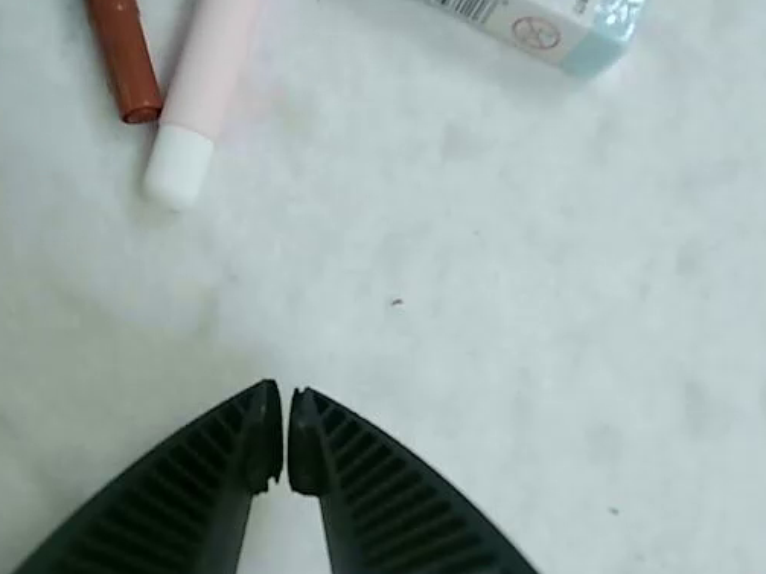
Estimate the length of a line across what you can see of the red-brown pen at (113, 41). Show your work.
Physical size ~ 1.2 cm
Opposite edges: (97, 46), (143, 34)
Size in pixels = sqrt((143 - 97)**2 + (46 - 34)**2) = 48 px
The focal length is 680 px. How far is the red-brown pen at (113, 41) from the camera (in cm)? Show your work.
Depth = focal length * physical size / size in pixels = 680 * 1.2 / 48 = 17.0 cm
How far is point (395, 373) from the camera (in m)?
0.178
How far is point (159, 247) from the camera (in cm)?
16.9
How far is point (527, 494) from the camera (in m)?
0.182
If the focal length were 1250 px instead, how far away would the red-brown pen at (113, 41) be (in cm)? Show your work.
Depth = focal length * physical size / size in pixels = 1250 * 1.2 / 48 = 31.2 cm
